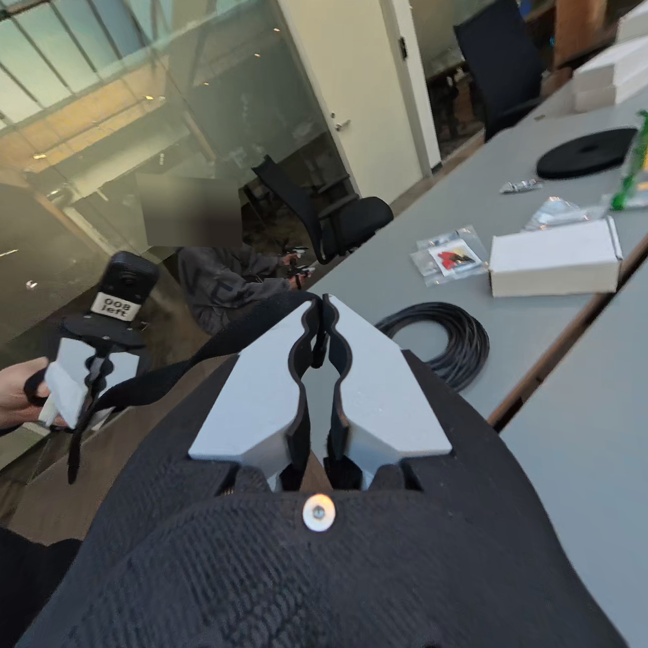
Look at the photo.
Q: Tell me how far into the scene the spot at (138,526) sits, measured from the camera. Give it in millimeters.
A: It's roughly 52 mm from the lens.
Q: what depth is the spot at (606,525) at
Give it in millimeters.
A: Maybe 245 mm.
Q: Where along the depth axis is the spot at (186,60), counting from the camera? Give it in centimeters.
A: Depth: 183.8 cm.
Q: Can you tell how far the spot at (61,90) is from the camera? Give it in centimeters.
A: 175.8 cm, roughly.
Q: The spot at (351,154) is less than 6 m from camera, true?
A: yes
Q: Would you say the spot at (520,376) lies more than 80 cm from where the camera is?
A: no
